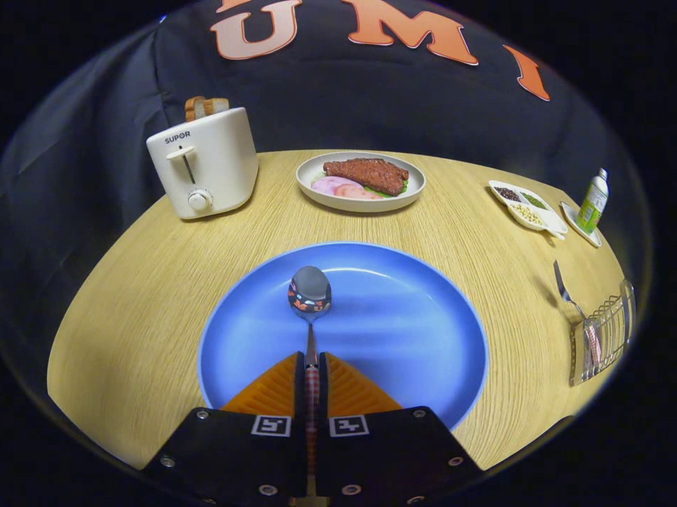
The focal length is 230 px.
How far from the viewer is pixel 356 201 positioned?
0.911 feet

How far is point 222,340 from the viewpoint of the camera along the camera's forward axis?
5.92 inches

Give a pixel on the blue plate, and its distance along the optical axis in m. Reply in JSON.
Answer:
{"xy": [420, 331], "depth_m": 0.169}

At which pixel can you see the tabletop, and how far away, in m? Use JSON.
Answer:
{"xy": [151, 295], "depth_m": 0.197}

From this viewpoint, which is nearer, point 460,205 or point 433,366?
point 433,366

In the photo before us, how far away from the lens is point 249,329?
168 millimetres

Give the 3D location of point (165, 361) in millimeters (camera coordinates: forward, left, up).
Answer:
(142, 153, -112)

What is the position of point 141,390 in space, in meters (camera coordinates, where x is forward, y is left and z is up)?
(0.112, 0.176, -0.145)

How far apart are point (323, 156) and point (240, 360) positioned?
0.389 m

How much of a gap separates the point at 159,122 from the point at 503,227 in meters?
0.969

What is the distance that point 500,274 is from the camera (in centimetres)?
21.9

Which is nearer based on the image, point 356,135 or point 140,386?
point 140,386

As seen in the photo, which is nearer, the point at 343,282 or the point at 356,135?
the point at 343,282

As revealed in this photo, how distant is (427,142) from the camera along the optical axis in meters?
0.529

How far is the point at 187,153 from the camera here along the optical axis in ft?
0.699

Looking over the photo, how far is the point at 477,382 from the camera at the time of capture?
113mm

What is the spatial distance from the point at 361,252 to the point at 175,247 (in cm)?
24.7

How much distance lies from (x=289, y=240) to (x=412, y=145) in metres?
0.500

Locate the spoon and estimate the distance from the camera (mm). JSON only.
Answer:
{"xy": [310, 295], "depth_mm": 180}

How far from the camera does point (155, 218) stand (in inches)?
12.60

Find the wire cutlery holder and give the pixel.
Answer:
(602, 339)
